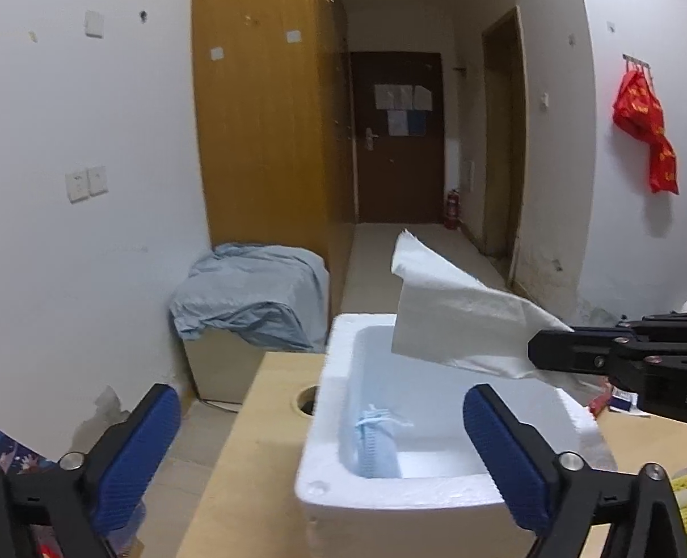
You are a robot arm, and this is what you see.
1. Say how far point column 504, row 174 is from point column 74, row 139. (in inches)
Approx. 116.6 in
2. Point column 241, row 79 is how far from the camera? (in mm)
Approx. 1329 mm
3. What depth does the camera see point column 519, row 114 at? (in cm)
Approx. 208.2 cm
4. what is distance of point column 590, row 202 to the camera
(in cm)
Approx. 133.2 cm
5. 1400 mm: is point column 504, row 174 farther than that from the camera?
Yes
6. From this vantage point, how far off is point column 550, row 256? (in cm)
Approx. 178.4 cm
